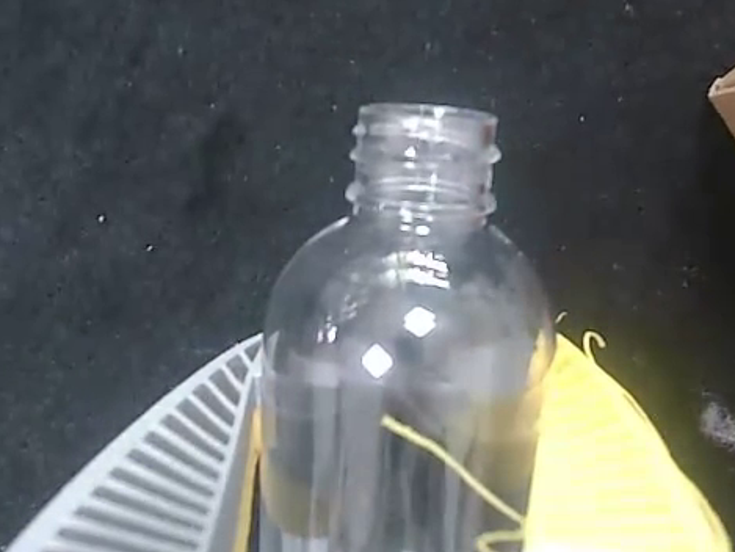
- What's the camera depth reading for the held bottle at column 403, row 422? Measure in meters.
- 0.095m
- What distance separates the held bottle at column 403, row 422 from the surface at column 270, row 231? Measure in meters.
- 0.069m
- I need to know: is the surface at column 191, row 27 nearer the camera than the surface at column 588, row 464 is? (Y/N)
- N
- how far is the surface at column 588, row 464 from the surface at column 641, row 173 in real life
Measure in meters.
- 0.079m
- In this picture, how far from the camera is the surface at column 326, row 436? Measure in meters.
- 0.098m
